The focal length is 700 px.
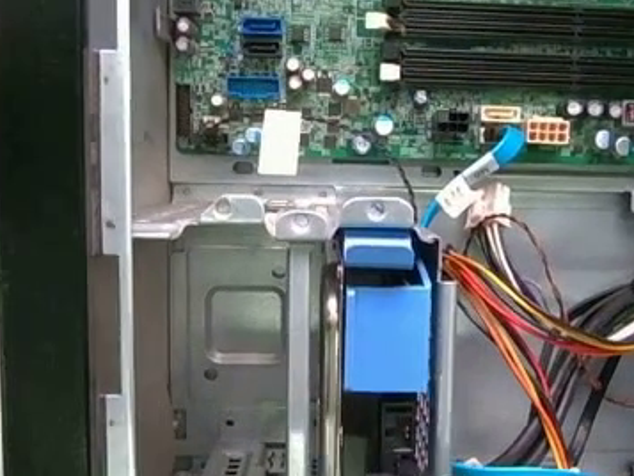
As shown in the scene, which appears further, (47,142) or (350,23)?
(350,23)

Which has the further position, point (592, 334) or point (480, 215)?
point (480, 215)

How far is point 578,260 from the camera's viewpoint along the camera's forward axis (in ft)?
1.062

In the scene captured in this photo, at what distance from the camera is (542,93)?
30.3 centimetres

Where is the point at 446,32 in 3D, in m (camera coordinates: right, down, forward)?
(0.056, -0.088, 0.296)

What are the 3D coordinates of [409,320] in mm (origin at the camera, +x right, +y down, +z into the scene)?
(23, 20, 171)

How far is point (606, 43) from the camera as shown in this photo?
0.297 m

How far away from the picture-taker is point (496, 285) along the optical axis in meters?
0.262

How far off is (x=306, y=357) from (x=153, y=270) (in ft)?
0.440

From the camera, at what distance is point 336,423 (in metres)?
0.179

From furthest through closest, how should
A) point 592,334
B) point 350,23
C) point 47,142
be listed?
1. point 350,23
2. point 592,334
3. point 47,142

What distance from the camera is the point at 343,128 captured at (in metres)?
0.306

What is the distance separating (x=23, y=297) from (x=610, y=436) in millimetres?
288

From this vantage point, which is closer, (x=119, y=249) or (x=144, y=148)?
(x=119, y=249)

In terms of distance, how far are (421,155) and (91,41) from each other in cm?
18.1

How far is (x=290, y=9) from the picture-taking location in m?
0.302

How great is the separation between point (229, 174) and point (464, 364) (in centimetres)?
14.2

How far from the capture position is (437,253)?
0.180 metres

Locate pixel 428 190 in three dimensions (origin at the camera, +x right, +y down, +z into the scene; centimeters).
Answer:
(5.1, -2.1, 31.8)

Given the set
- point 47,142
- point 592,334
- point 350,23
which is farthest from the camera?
point 350,23

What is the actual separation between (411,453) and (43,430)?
88mm

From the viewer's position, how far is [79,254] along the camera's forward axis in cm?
15.5
